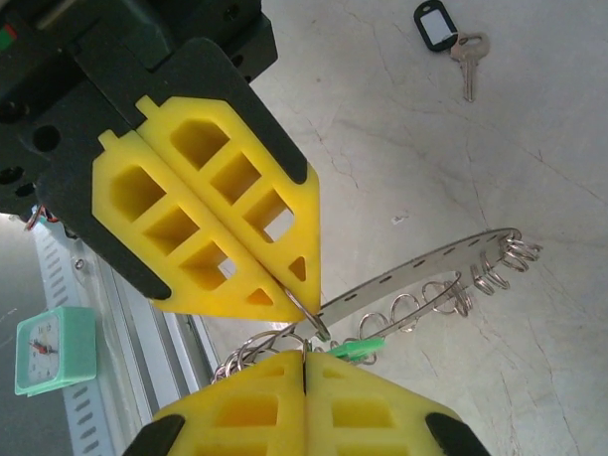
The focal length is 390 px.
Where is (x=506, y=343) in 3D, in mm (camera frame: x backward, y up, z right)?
(-220, -65, 114)

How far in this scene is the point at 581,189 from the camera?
225 mm

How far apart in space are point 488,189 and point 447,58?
0.10m

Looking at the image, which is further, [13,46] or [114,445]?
[114,445]

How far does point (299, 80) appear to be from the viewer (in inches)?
12.75

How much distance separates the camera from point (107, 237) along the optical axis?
0.09 meters

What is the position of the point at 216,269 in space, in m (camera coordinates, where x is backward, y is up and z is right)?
(-0.102, -0.011, -0.023)

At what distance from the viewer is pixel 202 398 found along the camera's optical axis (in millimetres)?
69

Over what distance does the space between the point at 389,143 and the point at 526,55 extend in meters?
0.10

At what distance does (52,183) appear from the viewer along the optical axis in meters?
0.08

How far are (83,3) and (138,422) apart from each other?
11.94 inches

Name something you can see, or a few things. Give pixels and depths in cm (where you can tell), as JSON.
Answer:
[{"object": "black key", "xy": [448, 39], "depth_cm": 27.7}, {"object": "green key", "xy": [359, 346]}]

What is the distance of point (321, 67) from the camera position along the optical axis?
319 mm

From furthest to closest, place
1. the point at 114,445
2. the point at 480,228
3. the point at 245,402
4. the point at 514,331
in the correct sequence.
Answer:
1. the point at 114,445
2. the point at 480,228
3. the point at 514,331
4. the point at 245,402

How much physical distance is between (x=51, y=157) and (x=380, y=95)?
0.25 meters

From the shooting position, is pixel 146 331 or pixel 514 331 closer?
pixel 514 331

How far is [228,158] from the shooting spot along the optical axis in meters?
0.09

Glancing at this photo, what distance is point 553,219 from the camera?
227 mm
